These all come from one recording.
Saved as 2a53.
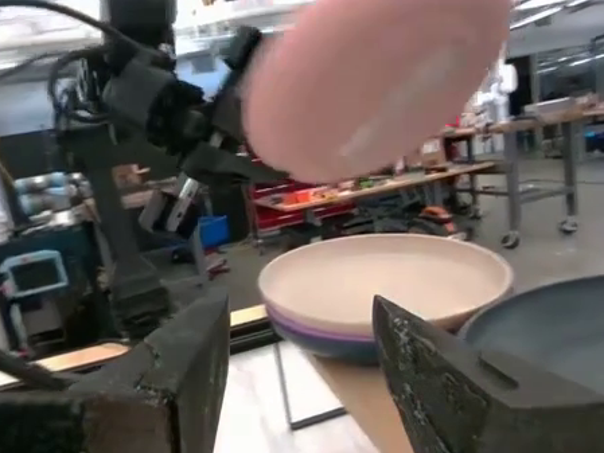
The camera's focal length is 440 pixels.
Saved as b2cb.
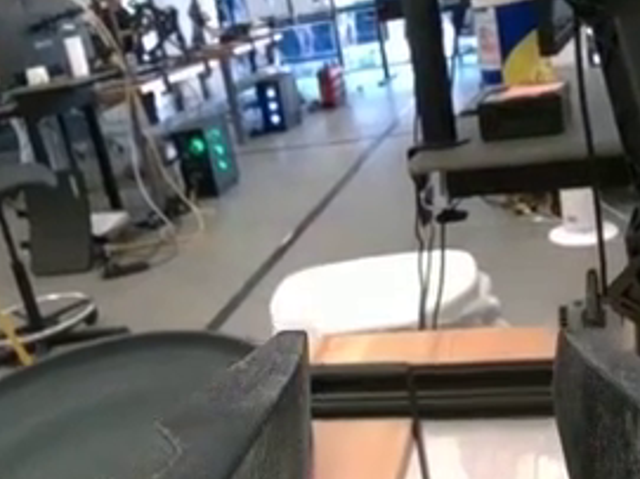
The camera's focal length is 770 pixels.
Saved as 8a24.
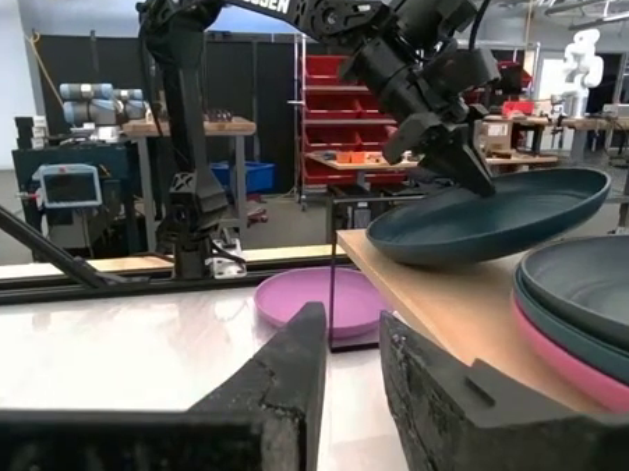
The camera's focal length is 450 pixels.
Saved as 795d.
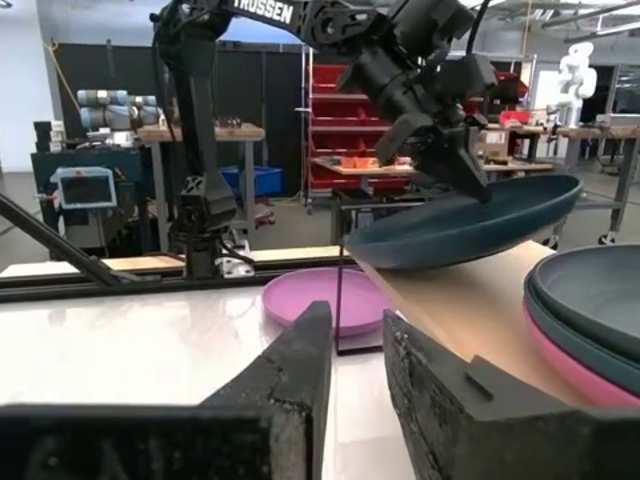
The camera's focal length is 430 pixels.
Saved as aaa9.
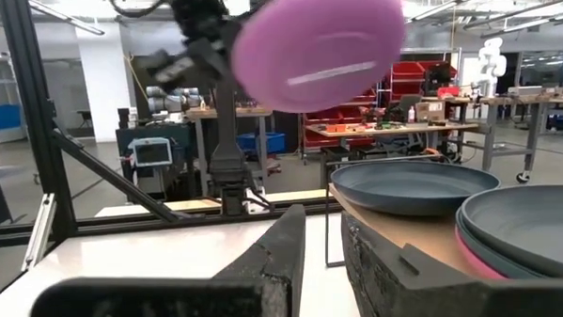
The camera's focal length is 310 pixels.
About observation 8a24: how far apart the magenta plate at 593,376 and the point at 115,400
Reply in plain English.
Around 42 cm, point to point.

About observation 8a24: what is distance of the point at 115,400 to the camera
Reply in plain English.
I'd say 44 cm.

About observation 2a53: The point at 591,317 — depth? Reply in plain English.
About 27 cm.

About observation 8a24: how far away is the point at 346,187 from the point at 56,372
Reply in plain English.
Somewhere around 287 cm.

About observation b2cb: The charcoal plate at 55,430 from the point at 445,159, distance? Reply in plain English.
Around 72 cm, point to point.

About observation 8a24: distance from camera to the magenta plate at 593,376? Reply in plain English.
About 18 cm from the camera.

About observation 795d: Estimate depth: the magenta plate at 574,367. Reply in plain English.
Somewhere near 19 cm.

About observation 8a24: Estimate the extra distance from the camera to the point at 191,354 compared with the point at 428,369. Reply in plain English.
The point at 191,354 is farther by 45 cm.

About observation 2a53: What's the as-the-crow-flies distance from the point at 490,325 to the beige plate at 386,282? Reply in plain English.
My estimate is 19 cm.

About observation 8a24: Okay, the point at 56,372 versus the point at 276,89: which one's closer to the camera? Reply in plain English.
The point at 56,372 is nearer.

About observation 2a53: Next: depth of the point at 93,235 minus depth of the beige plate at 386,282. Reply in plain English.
207 cm, approximately.

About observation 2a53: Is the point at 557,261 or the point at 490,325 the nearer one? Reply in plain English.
the point at 490,325

